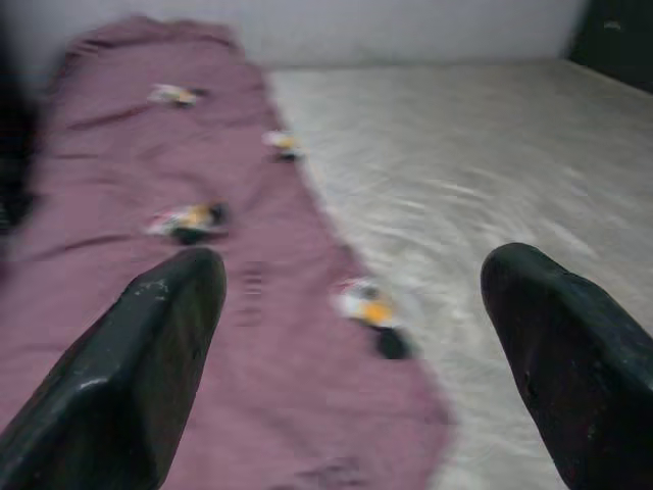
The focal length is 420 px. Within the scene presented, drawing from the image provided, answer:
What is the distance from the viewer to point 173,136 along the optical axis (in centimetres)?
85.6

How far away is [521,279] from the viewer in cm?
8.5

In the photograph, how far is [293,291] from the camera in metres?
0.56

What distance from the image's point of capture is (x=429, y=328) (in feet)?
1.84

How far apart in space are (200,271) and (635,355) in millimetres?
78

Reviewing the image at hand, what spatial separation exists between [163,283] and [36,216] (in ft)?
2.41

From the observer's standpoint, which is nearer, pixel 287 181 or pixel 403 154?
pixel 287 181

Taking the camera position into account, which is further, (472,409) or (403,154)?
(403,154)

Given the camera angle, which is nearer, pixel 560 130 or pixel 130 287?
pixel 130 287

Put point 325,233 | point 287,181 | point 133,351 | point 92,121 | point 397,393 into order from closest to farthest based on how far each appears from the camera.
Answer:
1. point 133,351
2. point 397,393
3. point 325,233
4. point 287,181
5. point 92,121

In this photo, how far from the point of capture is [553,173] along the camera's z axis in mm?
907

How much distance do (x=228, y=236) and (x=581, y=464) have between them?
59.8 cm

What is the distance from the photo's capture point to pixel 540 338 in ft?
0.26

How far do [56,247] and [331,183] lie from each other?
0.47 metres

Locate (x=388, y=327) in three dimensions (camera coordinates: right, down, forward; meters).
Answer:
(0.076, 0.106, 0.530)

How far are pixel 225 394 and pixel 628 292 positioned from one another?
0.60m

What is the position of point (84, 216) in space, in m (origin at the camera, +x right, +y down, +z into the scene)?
(-0.386, -0.043, 0.656)

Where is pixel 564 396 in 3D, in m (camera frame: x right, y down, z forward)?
(0.040, 0.026, 0.070)

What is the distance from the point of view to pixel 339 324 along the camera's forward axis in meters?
0.52

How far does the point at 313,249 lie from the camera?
620 millimetres

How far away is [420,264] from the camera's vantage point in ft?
2.15

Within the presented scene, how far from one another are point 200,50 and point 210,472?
1.05 m

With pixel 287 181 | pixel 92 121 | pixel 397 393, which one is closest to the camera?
pixel 397 393
